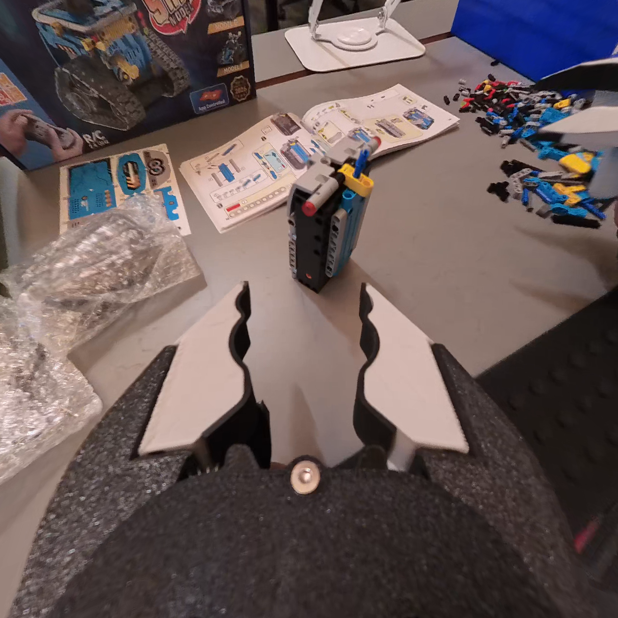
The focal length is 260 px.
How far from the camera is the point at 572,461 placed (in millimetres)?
171

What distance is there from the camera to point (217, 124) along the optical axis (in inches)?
14.47

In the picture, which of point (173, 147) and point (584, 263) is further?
point (173, 147)

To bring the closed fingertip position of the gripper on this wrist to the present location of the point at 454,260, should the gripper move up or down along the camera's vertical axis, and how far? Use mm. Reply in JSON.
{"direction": "up", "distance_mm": 36}

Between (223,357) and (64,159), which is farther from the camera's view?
(64,159)

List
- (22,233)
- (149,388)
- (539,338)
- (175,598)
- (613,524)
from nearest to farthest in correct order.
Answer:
(175,598) < (149,388) < (613,524) < (539,338) < (22,233)

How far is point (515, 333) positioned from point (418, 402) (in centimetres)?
22.4

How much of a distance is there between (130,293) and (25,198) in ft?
0.752

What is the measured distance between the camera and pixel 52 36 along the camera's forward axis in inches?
9.83

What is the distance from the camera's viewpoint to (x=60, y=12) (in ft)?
0.789

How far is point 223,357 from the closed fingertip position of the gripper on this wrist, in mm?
79

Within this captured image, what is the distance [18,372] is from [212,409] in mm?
231

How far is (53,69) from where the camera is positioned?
10.47 inches

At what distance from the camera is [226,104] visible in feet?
1.251

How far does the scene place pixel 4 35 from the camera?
23.5 centimetres

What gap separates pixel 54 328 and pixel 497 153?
20.33 inches

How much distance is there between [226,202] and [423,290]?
0.771ft

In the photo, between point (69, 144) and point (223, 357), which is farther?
point (69, 144)

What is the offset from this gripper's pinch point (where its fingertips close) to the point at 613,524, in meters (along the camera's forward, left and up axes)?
(0.020, -0.202, -0.157)

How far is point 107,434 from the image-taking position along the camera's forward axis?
0.063 m

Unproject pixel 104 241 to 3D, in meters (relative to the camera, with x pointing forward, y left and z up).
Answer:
(0.218, 0.172, 0.057)

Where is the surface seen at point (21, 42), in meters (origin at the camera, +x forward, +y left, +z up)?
(0.243, 0.269, 0.249)

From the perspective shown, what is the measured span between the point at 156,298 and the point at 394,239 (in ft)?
0.815

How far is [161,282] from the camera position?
230 mm

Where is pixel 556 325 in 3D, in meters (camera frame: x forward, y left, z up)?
(0.236, -0.225, -0.015)

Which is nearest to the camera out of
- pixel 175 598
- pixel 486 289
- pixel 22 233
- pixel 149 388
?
pixel 175 598

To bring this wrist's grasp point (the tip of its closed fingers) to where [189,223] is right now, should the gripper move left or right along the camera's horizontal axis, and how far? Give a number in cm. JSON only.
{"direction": "left", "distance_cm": 13.3}
